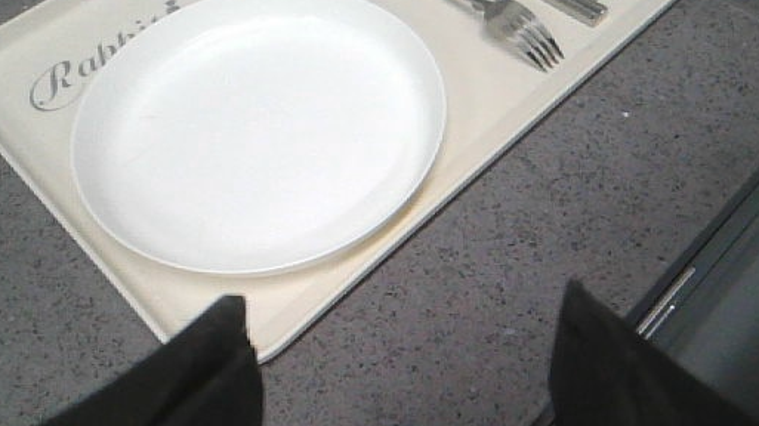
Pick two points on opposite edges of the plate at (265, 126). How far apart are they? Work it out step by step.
Physical size ≈ 18.1 cm
Edges: (74, 130), (443, 130)
Size in pixels = 443 - 74 = 369 px
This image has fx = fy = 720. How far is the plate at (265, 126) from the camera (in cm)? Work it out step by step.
Depth = focal length × physical size / size in pixels = 720 × 18.1 / 369 = 35.3 cm
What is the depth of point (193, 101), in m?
0.39
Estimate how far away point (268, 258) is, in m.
0.33
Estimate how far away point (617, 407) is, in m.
0.09
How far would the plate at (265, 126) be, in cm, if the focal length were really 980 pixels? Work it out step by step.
Depth = focal length × physical size / size in pixels = 980 × 18.1 / 369 = 48.1 cm
